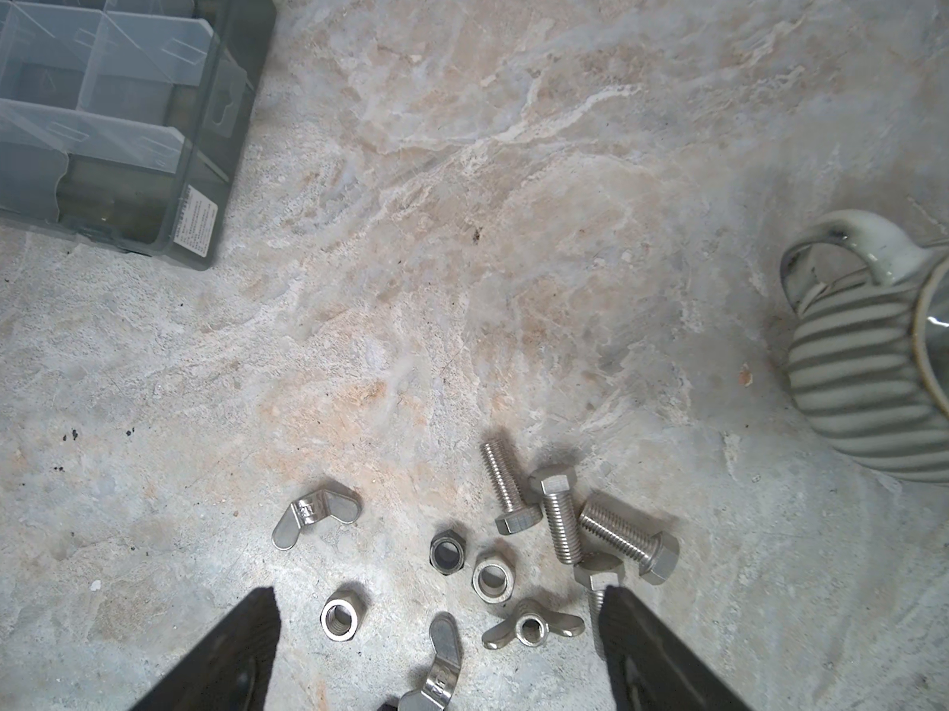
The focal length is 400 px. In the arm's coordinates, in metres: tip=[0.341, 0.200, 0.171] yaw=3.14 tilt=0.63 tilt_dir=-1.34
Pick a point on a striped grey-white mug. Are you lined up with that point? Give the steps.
Striped grey-white mug: pixel (873, 381)
Where the gripper would land if lowered vertically: (474, 507)
Error right in the image ≈ 0.169 m
Error up in the image ≈ 0.059 m
Image right, in the arm's axes = (cos(yaw), sin(yaw)) = (cos(3.14), sin(3.14)) = (-1.000, 0.002)
Image up, in the arm's axes = (-sin(yaw), cos(yaw)) = (-0.002, -1.000)
Move = error right × image right + error up × image up = 0.169 × (-1.000, 0.002) + 0.059 × (-0.002, -1.000) = (-0.169, -0.059) m
Goal = tip + move = (0.341, 0.200) + (-0.169, -0.059) = (0.172, 0.141) m
Length of the move = √((-0.169)² + (-0.059)²) = 0.179 m
Lined up (within 0.02 m)? 0.179 ≥ 0.02, so no
